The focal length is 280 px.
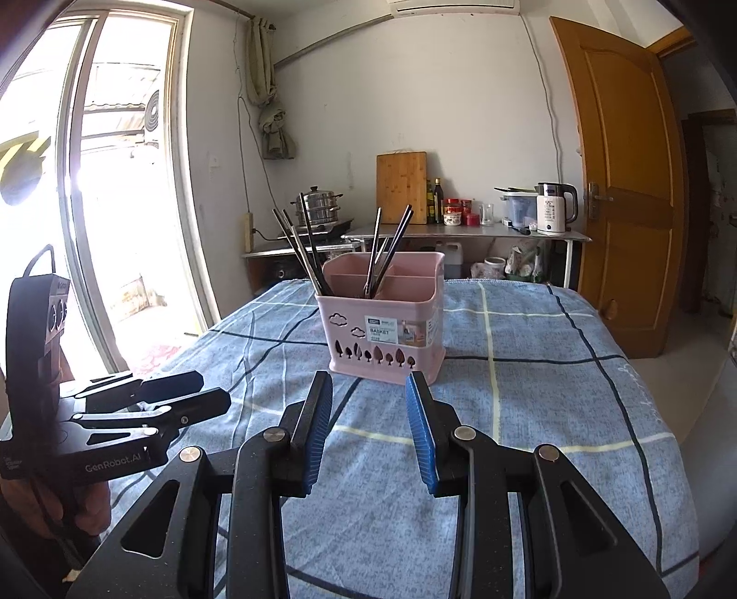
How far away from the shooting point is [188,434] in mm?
266

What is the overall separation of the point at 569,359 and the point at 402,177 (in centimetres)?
147.9

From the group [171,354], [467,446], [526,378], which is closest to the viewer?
[467,446]

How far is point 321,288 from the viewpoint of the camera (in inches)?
14.03

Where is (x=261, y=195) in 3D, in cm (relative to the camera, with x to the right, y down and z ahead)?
(-67.1, -72.8, 161.7)

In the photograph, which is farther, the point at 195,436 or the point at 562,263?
the point at 562,263

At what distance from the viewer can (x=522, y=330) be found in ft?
1.31

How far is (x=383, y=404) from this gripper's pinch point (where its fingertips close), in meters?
0.19

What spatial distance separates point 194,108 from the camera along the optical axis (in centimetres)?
101.2

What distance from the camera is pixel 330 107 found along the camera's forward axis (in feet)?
4.95

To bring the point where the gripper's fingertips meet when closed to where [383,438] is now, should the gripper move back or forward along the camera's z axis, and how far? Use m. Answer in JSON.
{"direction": "forward", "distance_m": 0.131}

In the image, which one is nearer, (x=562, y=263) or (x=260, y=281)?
(x=562, y=263)

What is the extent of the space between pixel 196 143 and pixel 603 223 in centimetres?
211.7

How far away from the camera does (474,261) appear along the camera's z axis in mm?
1615

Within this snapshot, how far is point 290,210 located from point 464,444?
1.99 metres

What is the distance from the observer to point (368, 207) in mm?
1719

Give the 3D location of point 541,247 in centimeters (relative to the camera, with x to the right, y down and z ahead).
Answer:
(99.4, -35.5, 137.2)

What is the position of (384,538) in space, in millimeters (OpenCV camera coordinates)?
(14, 171, 160)

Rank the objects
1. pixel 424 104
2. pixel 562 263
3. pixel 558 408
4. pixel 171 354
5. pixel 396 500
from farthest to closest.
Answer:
pixel 171 354 > pixel 424 104 > pixel 562 263 > pixel 558 408 > pixel 396 500

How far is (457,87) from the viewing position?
123.9 cm

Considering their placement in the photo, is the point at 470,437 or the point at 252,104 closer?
the point at 470,437

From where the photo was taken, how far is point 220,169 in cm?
129.2

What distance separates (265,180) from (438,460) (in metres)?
1.91

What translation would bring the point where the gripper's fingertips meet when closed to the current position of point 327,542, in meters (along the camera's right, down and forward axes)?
(-0.031, 0.141, 0.031)

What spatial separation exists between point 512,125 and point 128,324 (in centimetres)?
429.2

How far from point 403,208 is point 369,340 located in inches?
55.60

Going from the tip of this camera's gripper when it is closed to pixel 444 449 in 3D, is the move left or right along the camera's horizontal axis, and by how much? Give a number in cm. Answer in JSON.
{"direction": "right", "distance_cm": 2.2}
